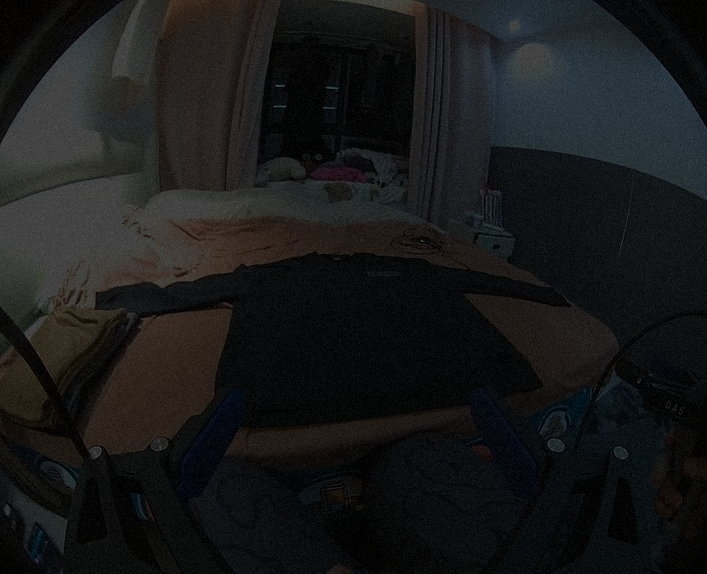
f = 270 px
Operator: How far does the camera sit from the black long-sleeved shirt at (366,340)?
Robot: roughly 472mm
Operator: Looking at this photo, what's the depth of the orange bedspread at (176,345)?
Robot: roughly 417mm
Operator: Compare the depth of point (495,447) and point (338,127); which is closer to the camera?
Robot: point (495,447)
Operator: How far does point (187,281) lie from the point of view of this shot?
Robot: roughly 685mm
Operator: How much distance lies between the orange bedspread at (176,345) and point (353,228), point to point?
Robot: roughly 952mm
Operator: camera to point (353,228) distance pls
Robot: roughly 1203mm
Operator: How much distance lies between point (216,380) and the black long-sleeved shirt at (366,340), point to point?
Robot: roughly 259mm
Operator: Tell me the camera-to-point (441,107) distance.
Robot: roughly 1535mm
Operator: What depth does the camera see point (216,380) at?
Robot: roughly 340mm
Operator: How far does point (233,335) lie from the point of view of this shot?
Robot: roughly 450mm
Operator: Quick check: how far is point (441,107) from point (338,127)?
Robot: roughly 1128mm
